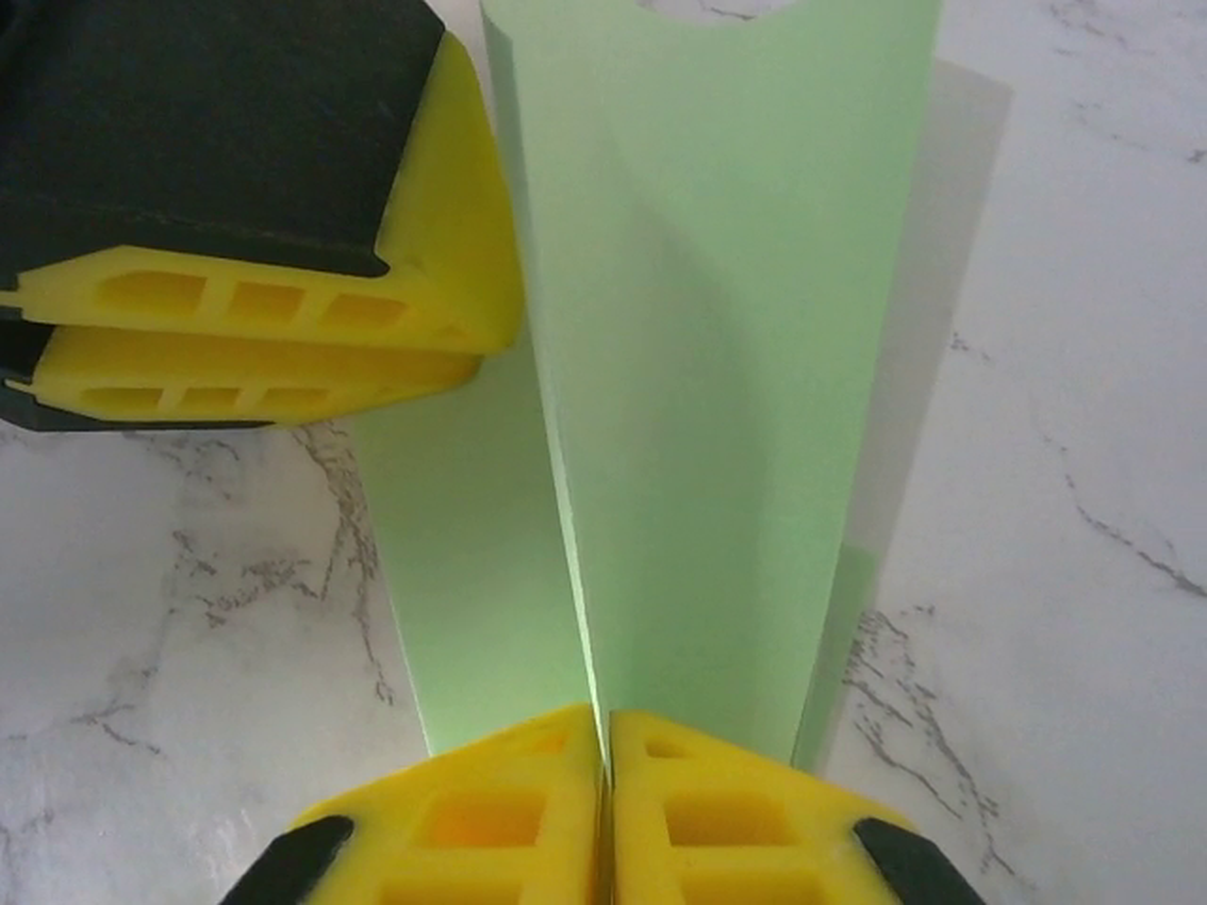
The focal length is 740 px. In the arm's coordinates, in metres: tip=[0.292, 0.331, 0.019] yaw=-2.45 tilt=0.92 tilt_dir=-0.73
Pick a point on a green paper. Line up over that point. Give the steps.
Green paper: pixel (710, 178)
Spot straight below the gripper: (616, 750)
Offset right in the picture ~ 0.018 m
Offset up in the picture ~ 0.094 m
Picture right, in the arm's axes = (cos(yaw), sin(yaw)) = (cos(-2.45), sin(-2.45)) = (-0.770, -0.638)
Picture up, in the arm's axes = (-sin(yaw), cos(yaw)) = (0.638, -0.770)
Move = offset right * picture right + offset up * picture up = 0.018 * (-0.770, -0.638) + 0.094 * (0.638, -0.770) = (0.046, -0.084) m
New position = tip + move = (0.292, 0.331) + (0.046, -0.084) = (0.338, 0.247) m
Distance to move = sqrt(0.046**2 + (-0.084)**2) = 0.096 m
Lined up before moving (within 0.02 m)? 0.096 >= 0.02, so no
